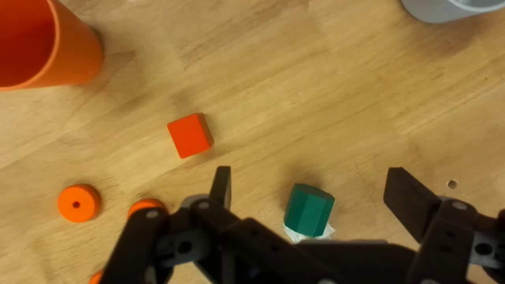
Query: Does the green block at (311,202) have a width below 2cm?
Result: No.
Query: Which way, left or right, should the cup be dragged across the image to reach the orange block at (188,129)?
Result: Right.
Query: Which side of the image would the green block at (311,202) move toward on its way to the cup, the left or the right?
Result: Left.
Query: Is the orange block at (188,129) down or up from the green block at (311,202), going by the image?
Result: Up.
